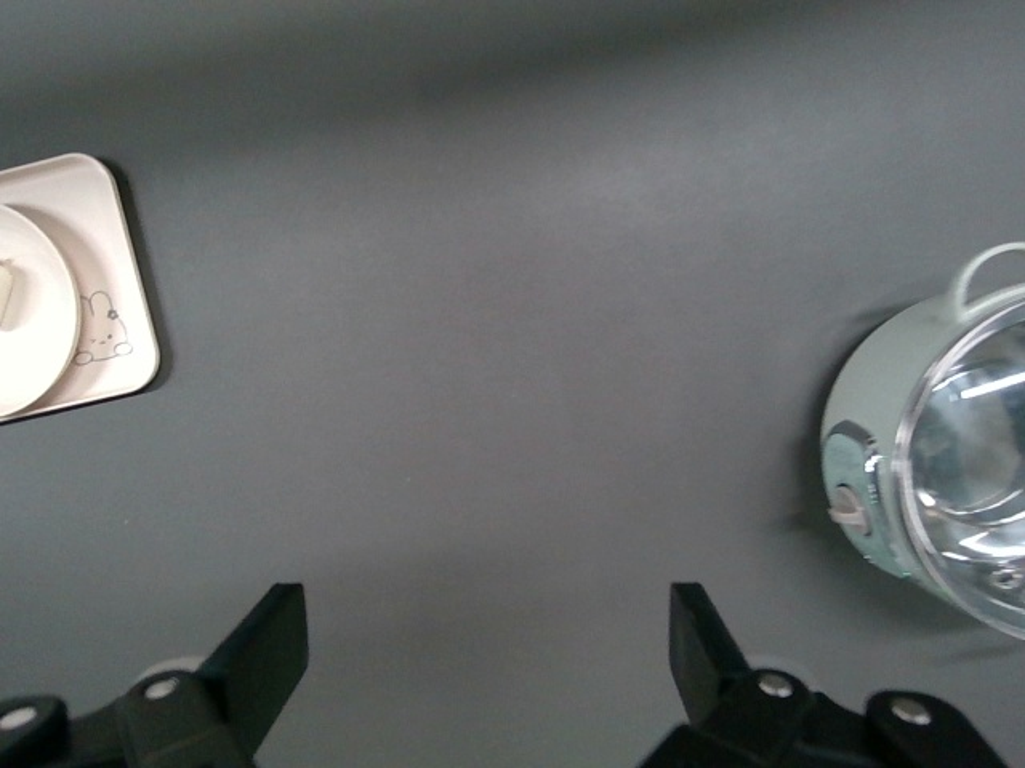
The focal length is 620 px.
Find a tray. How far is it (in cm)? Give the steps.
Pixel: (124, 304)
Endpoints: (79, 156), (79, 405)
Apparent size = 405 − 156 = 249 px
True size ≈ 23.1 cm
Distance from the camera = focal length × true size ÷ apparent size = 620 × 23.1 ÷ 249 = 57.5 cm
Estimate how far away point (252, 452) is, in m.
0.582
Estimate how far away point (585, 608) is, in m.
0.575
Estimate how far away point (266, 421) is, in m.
0.578
